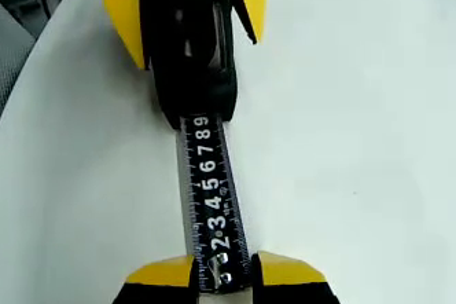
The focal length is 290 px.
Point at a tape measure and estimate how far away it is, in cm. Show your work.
Location: (216, 222)
Opposite edges: (190, 207), (237, 199)
Apparent span = sqrt((237 - 190)^2 + (207 - 199)^2) = 48 px
Actual span: about 2.2 cm
Distance = focal length * actual span / apparent span = 290 * 2.2 / 48 = 13.3 cm
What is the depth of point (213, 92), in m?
0.153
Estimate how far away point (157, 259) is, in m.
0.126
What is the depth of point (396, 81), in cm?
19.0
